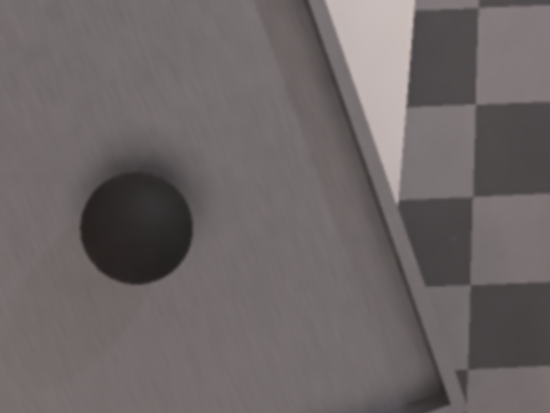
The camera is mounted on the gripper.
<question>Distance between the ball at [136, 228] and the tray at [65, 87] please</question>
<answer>They're about 6.4cm apart.</answer>
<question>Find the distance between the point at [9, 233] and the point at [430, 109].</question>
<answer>approx 16.2cm</answer>
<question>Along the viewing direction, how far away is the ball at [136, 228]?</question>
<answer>It's 32.4cm away.</answer>
